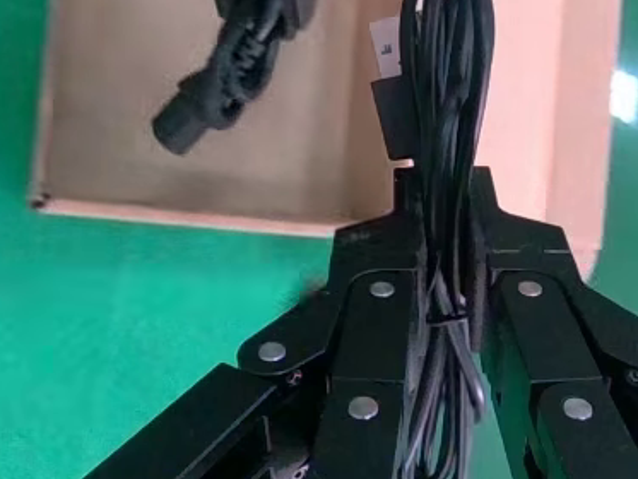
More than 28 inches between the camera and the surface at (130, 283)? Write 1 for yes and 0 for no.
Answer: 0
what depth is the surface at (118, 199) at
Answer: 14.7 inches
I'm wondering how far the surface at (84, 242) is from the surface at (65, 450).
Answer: 3.9 inches
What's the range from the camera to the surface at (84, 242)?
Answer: 14.7 inches
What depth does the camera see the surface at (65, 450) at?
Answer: 14.9 inches
